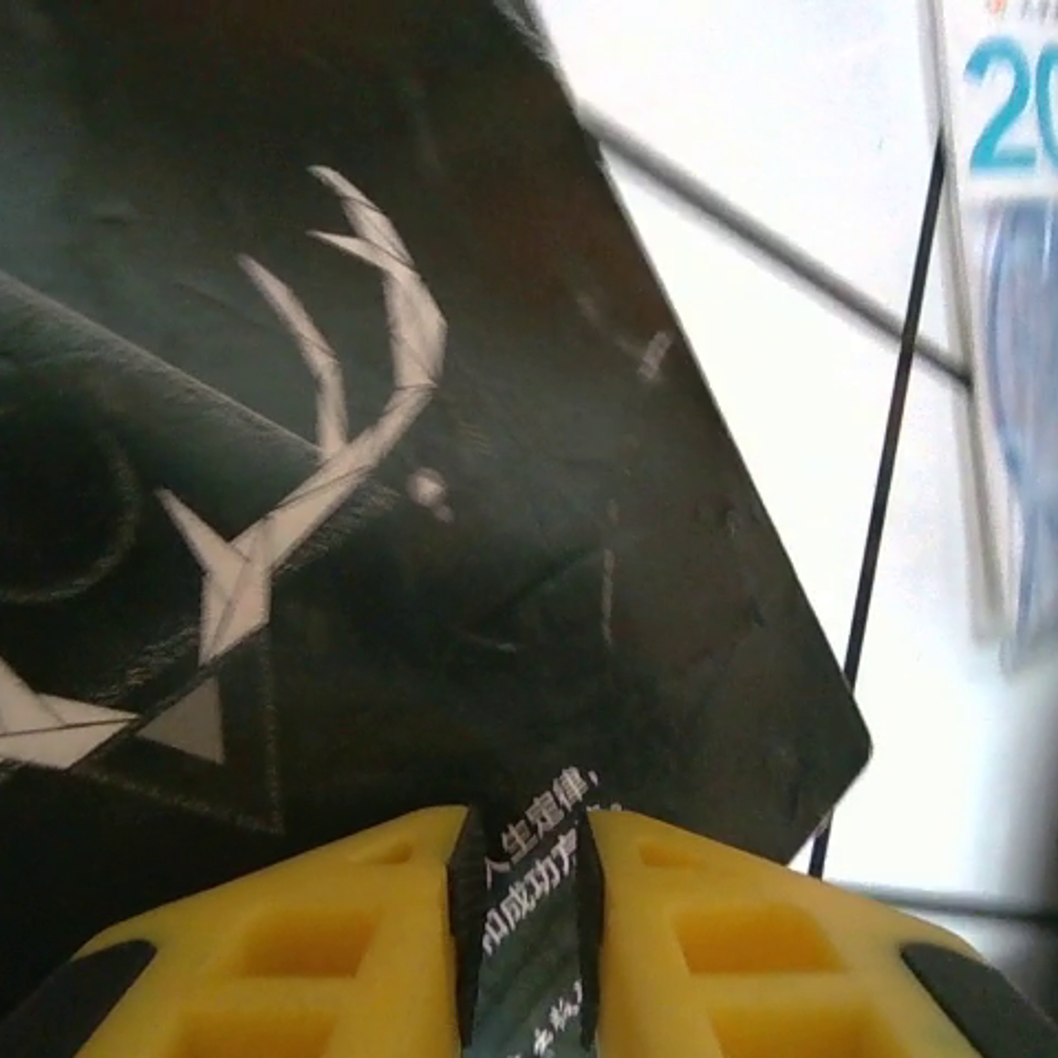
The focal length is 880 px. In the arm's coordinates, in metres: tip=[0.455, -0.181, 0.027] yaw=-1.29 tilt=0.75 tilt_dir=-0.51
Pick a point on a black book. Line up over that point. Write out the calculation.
Black book: at (362, 552)
Spot straight below the gripper: (512, 845)
Offset right in the picture ≈ -0.019 m
Offset up in the picture ≈ 0.032 m
Picture right, in the arm's axes = (cos(yaw), sin(yaw)) = (cos(-1.29), sin(-1.29)) = (0.277, -0.961)
Picture up, in the arm's axes = (-sin(yaw), cos(yaw)) = (0.961, 0.277)
Move = offset right * picture right + offset up * picture up = -0.019 * (0.277, -0.961) + 0.032 * (0.961, 0.277) = (0.025, 0.027) m
Goal = tip + move = (0.455, -0.181) + (0.025, 0.027) = (0.480, -0.154) m
Distance to move = sqrt(0.025^2 + 0.027^2) = 0.037 m
Lined up before the move (within 0.02 m)? 0.037 >= 0.02, so no
